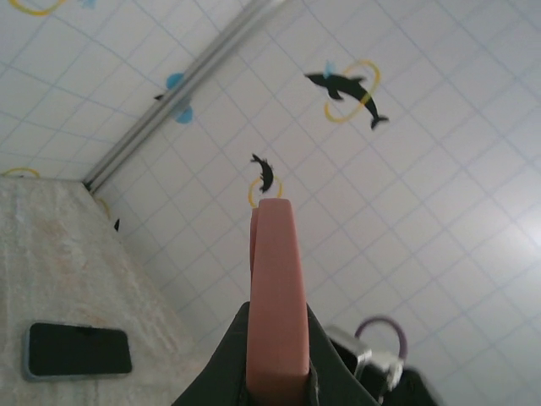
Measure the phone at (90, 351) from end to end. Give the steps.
Real size ≈ 14.3 cm
Endpoints: (24, 351), (128, 351)
Size in the image = 128 - 24 = 104 px
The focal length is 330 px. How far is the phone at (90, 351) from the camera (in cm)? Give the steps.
Depth = focal length * real size / size in the image = 330 * 14.3 / 104 = 45.4 cm
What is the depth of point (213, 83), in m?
0.727
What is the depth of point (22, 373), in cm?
38.2
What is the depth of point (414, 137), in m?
0.641
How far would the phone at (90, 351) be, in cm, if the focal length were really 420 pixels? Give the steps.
Depth = focal length * real size / size in the image = 420 * 14.3 / 104 = 57.8 cm
